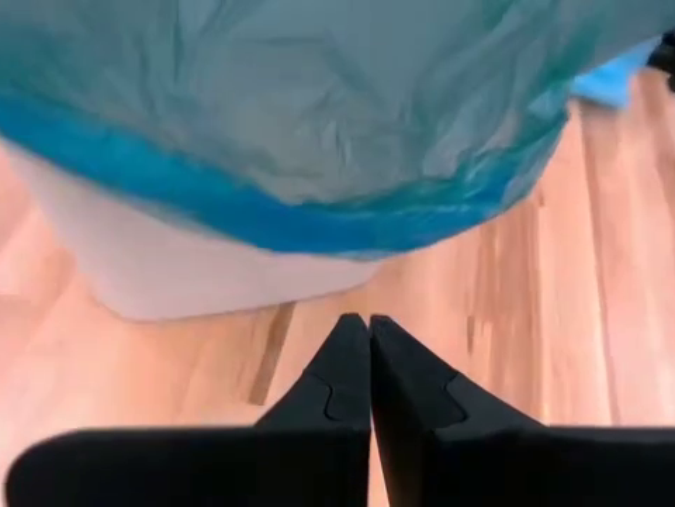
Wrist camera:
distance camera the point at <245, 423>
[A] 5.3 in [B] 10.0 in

B

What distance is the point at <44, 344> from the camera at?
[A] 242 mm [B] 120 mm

A

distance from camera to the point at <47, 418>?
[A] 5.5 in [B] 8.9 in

B

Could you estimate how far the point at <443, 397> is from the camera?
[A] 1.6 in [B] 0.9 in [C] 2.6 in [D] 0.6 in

C

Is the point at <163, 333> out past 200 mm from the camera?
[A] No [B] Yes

B

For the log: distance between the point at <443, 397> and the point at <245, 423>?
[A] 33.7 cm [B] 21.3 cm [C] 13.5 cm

B

